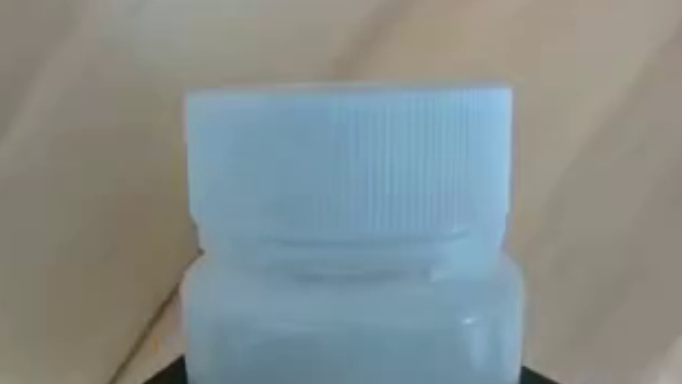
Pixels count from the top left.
The estimate for the length of the ribbed cap is 3.4 cm.
The estimated width of the ribbed cap is 1.5 cm.
